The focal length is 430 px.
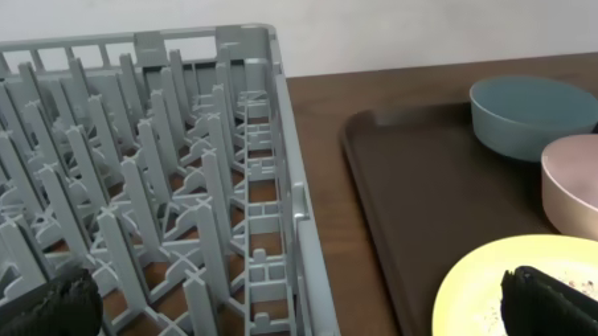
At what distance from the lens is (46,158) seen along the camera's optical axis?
1.280 ft

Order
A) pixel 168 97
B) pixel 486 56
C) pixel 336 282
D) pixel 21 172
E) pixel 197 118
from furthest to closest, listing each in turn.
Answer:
pixel 486 56
pixel 197 118
pixel 168 97
pixel 21 172
pixel 336 282

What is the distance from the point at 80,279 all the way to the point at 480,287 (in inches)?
10.27

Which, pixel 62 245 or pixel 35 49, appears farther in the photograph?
pixel 35 49

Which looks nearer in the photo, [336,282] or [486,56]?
[336,282]

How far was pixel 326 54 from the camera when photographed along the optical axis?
60.8 centimetres

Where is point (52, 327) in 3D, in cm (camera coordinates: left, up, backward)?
(4.7, -3.0, -8.3)

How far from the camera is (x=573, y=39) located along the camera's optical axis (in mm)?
640

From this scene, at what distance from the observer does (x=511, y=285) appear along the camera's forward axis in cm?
9.0

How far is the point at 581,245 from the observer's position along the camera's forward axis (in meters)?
0.296

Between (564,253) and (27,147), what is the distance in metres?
0.474

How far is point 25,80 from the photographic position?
0.419 metres

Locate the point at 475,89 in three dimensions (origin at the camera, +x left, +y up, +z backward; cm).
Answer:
(-18.5, 8.3, -44.7)

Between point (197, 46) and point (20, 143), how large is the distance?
8.58 inches

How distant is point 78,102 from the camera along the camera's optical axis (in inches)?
17.29

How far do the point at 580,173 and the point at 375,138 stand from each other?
191 millimetres

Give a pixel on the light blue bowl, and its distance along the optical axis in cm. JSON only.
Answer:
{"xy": [533, 113], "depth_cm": 45.8}

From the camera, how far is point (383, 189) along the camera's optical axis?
39.1cm
